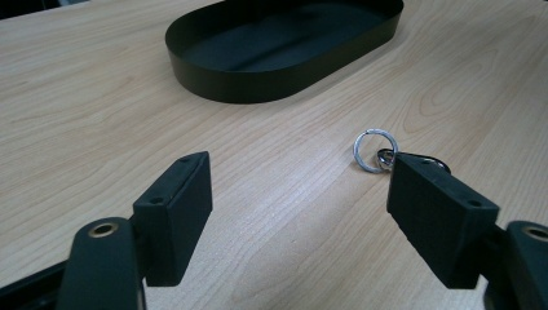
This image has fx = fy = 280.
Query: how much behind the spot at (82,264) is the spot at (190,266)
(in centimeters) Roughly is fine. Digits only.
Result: 9
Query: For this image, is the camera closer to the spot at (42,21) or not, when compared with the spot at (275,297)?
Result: No
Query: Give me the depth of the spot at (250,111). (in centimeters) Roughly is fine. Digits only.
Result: 23
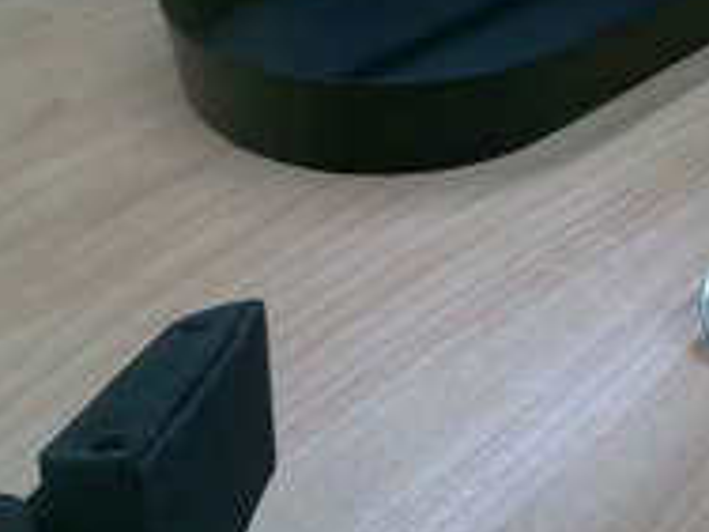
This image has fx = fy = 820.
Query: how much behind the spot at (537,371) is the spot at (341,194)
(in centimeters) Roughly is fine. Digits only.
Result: 6
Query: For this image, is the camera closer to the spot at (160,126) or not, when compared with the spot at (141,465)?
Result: No
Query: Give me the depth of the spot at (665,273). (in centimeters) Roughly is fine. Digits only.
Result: 20
